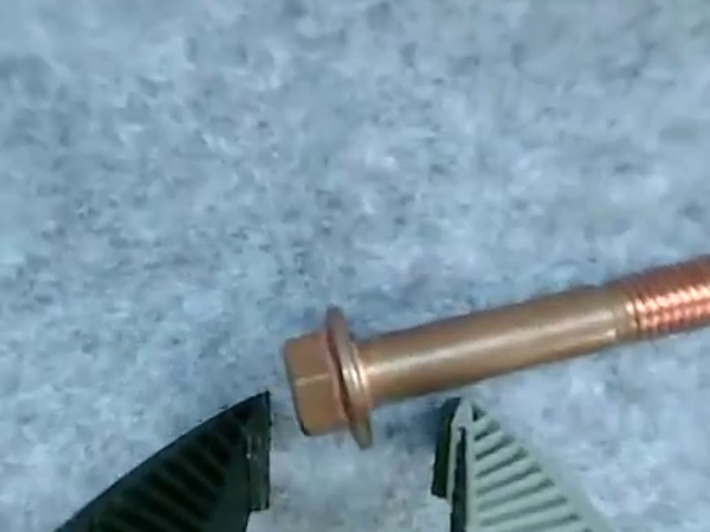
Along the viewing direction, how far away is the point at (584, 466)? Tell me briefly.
Seen from the camera, the point at (584, 466) lies at a depth of 152mm.
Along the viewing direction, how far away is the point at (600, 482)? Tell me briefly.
Seen from the camera, the point at (600, 482) lies at a depth of 154mm.
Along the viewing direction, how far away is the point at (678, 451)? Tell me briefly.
Seen from the camera, the point at (678, 451) lies at a depth of 153mm.
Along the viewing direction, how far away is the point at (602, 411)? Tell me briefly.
Seen from the camera, the point at (602, 411) lies at a depth of 146mm.
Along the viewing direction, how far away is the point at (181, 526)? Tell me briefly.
Seen from the camera, the point at (181, 526) lies at a depth of 96mm.
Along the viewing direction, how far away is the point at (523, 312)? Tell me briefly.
Seen from the camera, the point at (523, 312) lies at a depth of 134mm.
